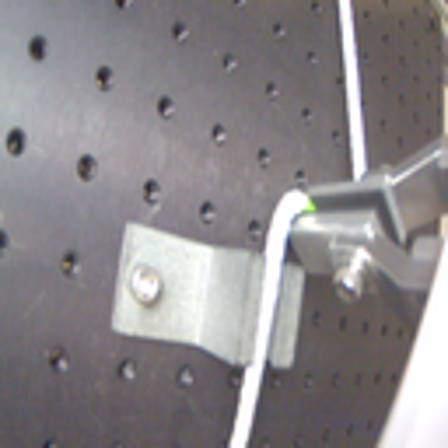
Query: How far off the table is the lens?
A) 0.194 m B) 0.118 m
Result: B
